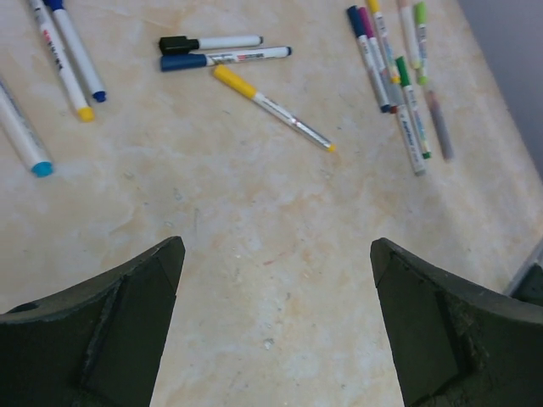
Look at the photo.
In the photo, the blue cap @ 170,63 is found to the left of the gripper.
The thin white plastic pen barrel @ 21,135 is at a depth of 21 cm.
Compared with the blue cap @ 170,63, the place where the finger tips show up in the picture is lower.
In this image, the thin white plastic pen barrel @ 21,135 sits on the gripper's left.
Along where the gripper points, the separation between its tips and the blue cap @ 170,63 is 18 cm.
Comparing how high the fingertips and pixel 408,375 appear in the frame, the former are higher.
